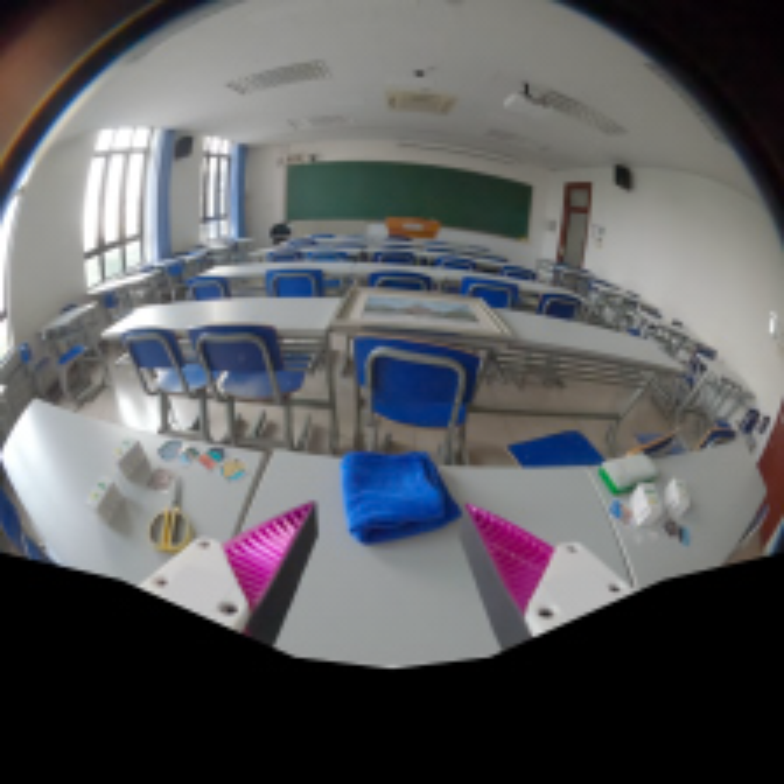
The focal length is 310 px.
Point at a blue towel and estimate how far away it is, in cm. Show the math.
Location: (386, 495)
Edge pixels: (344, 499), (445, 490)
Size in the image = sqrt((445 - 344)**2 + (499 - 490)**2) = 101 px
Actual size ~ 14.0 cm
Distance from the camera = focal length * actual size / size in the image = 310 * 14.0 / 101 = 43.0 cm
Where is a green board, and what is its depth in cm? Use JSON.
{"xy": [316, 190], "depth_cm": 547.3}
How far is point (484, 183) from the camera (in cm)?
542.5
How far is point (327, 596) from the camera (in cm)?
30.5
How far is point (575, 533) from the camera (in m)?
0.387
